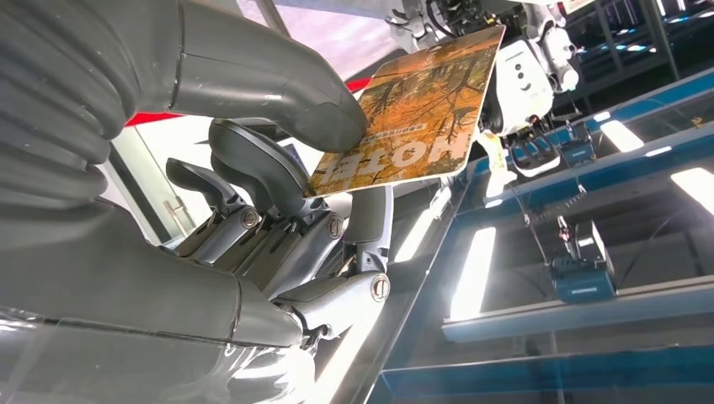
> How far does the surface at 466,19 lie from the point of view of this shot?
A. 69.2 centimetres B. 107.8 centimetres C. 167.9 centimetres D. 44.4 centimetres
C. 167.9 centimetres
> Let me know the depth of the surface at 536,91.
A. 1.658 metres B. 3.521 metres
A. 1.658 metres
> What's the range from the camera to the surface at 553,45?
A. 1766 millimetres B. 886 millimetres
A. 1766 millimetres
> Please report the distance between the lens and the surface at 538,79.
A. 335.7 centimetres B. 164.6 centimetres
B. 164.6 centimetres
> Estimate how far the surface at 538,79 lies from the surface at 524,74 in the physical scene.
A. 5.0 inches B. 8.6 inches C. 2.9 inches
C. 2.9 inches
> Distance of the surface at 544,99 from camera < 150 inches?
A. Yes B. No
A. Yes
